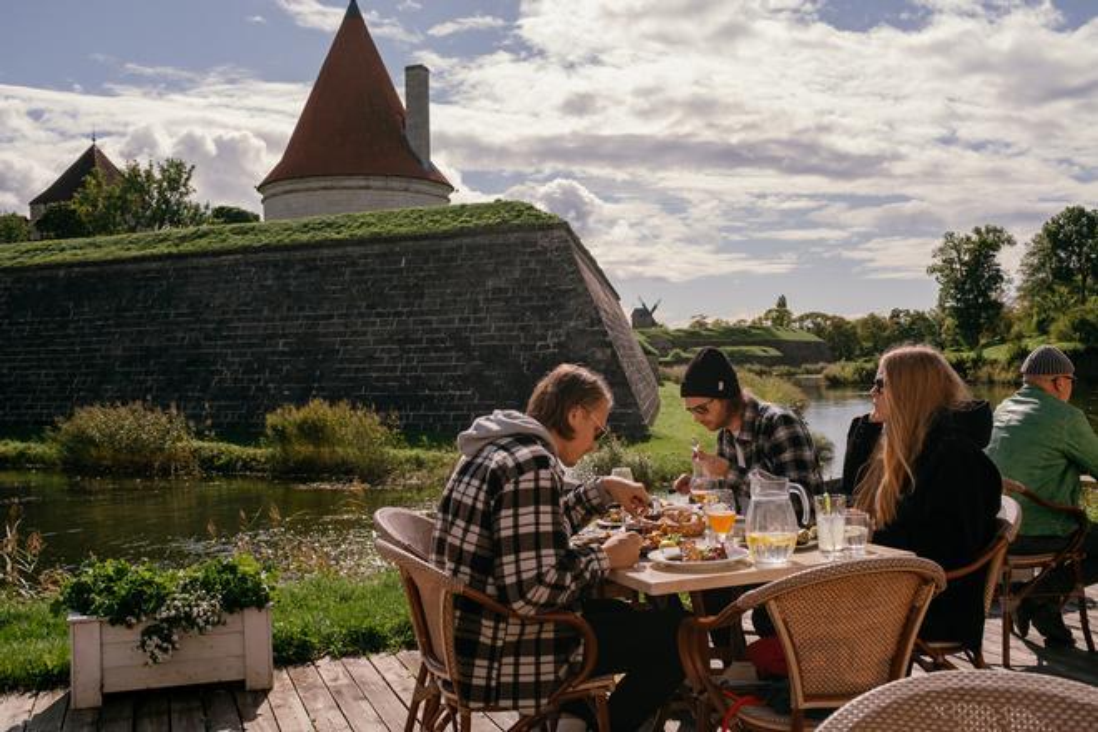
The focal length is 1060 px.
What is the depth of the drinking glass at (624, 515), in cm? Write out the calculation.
Edge pixels: (616, 466), (626, 530)
Physical span ≈ 25.4 cm
Span in the image = √((626 − 616)² + (530 − 466)²) = 65 px
Distance from the camera = focal length × physical span ÷ span in the image = 1060 × 25.4 ÷ 65 = 414.2 cm
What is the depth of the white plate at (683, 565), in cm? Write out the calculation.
Edge pixels: (649, 560), (750, 560)
Physical span ≈ 31.7 cm
Span in the image = 750 − 649 = 101 px
Distance from the camera = focal length × physical span ÷ span in the image = 1060 × 31.7 ÷ 101 = 332.7 cm
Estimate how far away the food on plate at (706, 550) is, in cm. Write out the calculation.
Edge pixels: (680, 551), (727, 550)
Physical span ≈ 15.4 cm
Span in the image = √((727 − 680)² + (551 − 550)²) = 47 px
Distance from the camera = focal length × physical span ÷ span in the image = 1060 × 15.4 ÷ 47 = 347.3 cm
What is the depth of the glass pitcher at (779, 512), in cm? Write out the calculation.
Edge pixels: (781, 477), (772, 567)
Physical span ≈ 27.7 cm
Span in the image = √((781 − 772)² + (567 − 477)²) = 90 px
Distance from the camera = focal length × physical span ÷ span in the image = 1060 × 27.7 ÷ 90 = 326.2 cm
